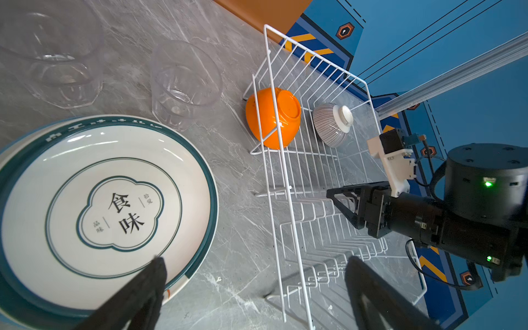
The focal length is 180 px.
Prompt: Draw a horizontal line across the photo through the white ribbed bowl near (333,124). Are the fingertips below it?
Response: yes

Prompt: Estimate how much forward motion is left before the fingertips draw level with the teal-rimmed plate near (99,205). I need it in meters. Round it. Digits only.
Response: 0.09

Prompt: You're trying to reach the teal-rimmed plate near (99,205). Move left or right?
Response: left

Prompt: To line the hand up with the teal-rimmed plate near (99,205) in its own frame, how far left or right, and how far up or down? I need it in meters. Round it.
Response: 0.16 left, 0.04 down

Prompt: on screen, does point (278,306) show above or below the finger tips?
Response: below

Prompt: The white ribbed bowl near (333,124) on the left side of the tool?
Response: no

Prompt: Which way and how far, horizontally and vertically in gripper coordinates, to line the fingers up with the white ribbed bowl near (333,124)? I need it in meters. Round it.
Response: 0.19 right, 0.04 down

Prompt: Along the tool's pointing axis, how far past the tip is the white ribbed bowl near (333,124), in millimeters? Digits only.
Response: 369

